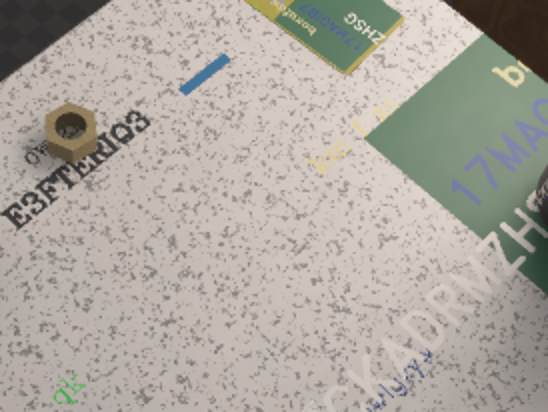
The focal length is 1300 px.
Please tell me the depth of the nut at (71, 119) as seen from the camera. 666 mm
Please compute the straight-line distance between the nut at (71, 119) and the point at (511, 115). 235 mm
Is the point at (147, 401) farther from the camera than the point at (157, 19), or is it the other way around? the point at (157, 19)
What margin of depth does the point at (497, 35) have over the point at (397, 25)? 550 mm
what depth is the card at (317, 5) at 728 mm
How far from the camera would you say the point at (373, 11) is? 730 mm
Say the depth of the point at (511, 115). 709 mm
